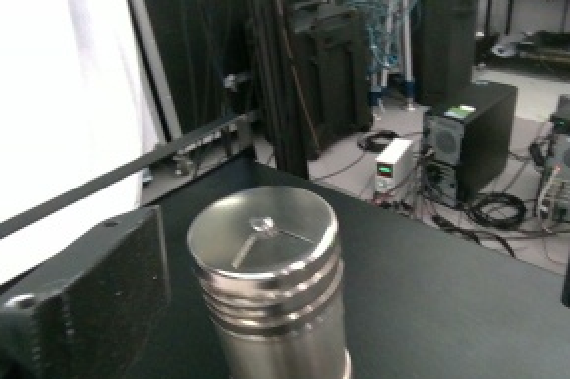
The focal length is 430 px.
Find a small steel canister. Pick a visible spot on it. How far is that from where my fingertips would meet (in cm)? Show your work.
Where the fingertips would meet: at (358, 223), depth: about 11.2 cm
Small steel canister: at (264, 240), depth: about 11.3 cm
Ahead = object depth - fingertip depth = 11.3 - 11.2 = 0.1 cm
Right of the fingertips: about -2.5 cm
Down from the fingertips: about 0.4 cm
Total distance = sqrt(ahead^2 + right^2 + down^2) = sqrt(0.1^2 + (-2.5)^2 + 0.4^2) = 2.5 cm
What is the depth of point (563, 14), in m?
2.624
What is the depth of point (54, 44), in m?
1.373
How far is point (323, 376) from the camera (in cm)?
13.3
